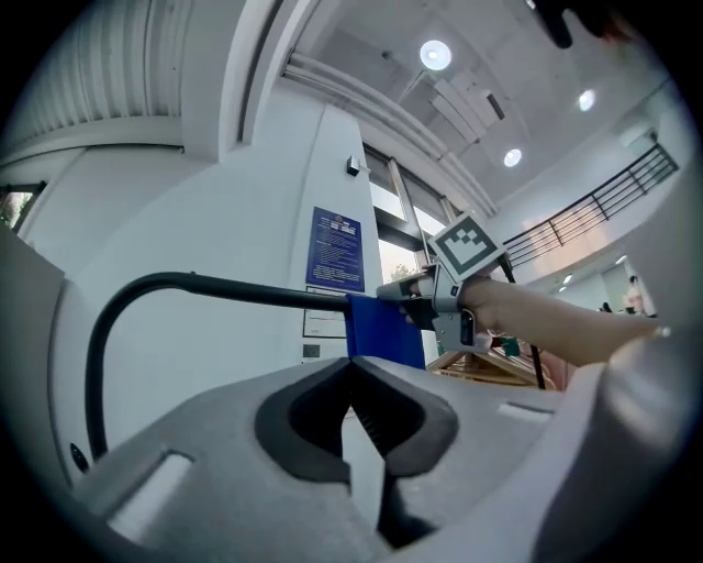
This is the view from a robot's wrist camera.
[INFO] distance from camera to the cloth near (383, 329): 258 millimeters
[INFO] farther-by the surface at (345, 213) vs the pole near (219, 289): 793 millimeters
[INFO] the surface at (436, 214) or the surface at (341, 342) in front: the surface at (341, 342)
[INFO] the surface at (345, 240) range from camera: 876 millimeters
[INFO] range the cloth near (383, 329) to the surface at (436, 214): 3326 millimeters
[INFO] depth reading for the surface at (324, 199): 918 millimeters
